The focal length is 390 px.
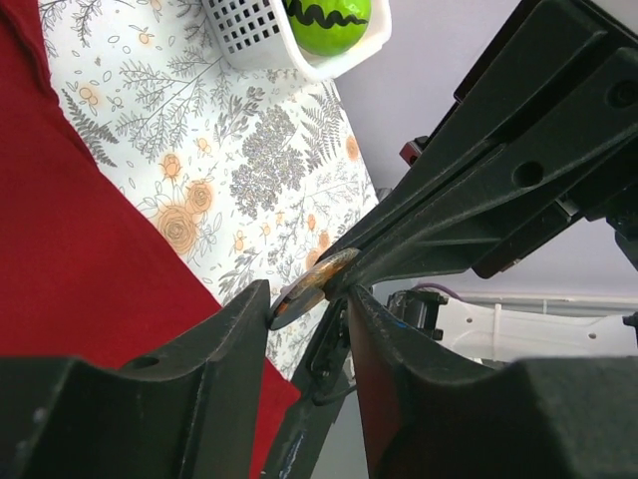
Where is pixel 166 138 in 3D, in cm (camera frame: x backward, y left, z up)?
(-33.9, 12.6, 9.1)

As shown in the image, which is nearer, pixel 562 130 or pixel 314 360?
pixel 562 130

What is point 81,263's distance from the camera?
10.65 inches

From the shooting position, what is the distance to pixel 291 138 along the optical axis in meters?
0.492

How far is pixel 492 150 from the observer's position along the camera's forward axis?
136mm

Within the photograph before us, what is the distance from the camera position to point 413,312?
48.7 centimetres

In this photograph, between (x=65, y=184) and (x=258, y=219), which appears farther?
(x=258, y=219)

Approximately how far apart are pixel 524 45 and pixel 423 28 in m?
0.474

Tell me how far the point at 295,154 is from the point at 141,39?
0.221 metres

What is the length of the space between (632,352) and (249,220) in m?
0.404

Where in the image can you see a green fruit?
(329,13)

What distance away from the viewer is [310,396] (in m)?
0.498

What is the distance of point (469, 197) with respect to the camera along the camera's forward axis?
0.134 m

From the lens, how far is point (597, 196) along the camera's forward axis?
0.148 m

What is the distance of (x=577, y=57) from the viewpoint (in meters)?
0.120

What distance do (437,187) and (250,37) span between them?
0.287m

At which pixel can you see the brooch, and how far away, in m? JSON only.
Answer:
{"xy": [311, 284], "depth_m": 0.138}

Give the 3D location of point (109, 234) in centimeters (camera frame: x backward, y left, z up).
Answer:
(-28.7, 14.9, 0.7)

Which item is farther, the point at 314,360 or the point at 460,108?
the point at 314,360
